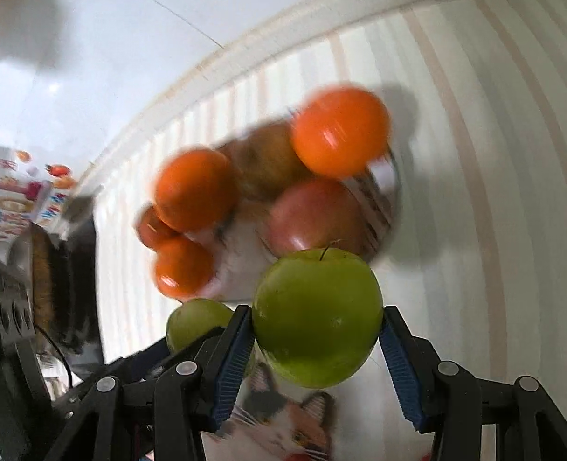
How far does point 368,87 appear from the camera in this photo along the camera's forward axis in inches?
8.59

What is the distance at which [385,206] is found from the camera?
0.613ft

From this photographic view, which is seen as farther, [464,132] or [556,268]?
[464,132]

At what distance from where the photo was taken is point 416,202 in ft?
0.612

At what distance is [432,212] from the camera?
0.180m

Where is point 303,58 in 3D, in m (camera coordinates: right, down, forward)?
(0.016, -0.180, 0.262)

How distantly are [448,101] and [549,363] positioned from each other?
20.9cm

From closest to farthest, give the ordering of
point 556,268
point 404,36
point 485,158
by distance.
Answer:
point 556,268
point 485,158
point 404,36

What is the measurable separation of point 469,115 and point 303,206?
0.476 ft

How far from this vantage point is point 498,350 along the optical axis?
0.458 ft

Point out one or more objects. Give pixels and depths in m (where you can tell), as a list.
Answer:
- pan (52, 289)
- plate (379, 197): 0.187 m

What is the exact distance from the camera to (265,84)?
286 millimetres

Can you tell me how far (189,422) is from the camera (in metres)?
0.054

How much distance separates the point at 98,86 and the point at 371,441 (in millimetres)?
482

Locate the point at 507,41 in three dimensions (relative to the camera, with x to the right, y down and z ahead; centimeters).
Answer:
(18.2, -16.6, 14.8)

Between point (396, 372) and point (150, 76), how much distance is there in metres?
0.379

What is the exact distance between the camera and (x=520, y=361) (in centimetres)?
12.8

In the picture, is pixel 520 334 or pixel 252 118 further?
pixel 252 118
